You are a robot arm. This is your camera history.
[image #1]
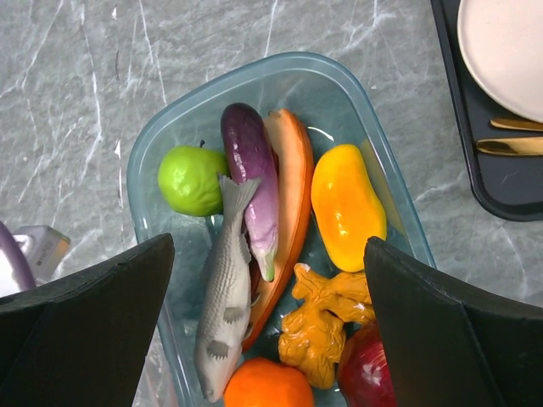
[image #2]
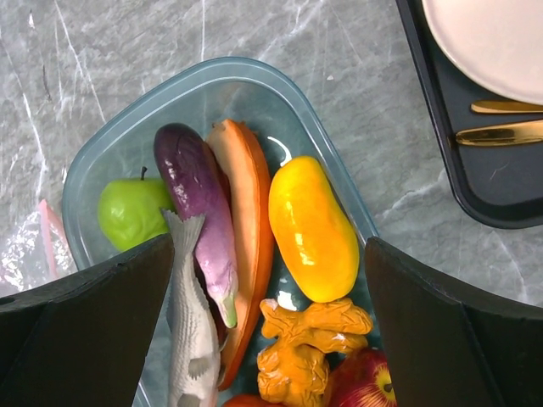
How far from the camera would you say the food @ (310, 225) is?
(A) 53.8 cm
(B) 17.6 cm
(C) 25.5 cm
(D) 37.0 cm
(C)
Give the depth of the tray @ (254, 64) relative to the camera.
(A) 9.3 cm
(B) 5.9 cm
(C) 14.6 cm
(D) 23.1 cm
(D)
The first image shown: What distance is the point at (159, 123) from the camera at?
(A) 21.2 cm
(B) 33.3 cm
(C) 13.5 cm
(B)
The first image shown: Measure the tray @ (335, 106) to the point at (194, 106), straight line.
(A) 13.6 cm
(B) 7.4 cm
(A)
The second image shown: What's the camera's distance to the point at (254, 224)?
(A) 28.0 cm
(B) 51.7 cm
(A)
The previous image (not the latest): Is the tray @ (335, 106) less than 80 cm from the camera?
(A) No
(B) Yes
(B)
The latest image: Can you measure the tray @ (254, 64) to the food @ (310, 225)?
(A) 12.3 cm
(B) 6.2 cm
(A)
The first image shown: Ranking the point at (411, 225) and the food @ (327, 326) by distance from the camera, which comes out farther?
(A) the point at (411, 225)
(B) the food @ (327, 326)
(B)
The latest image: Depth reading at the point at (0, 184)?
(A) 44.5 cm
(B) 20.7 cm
(A)
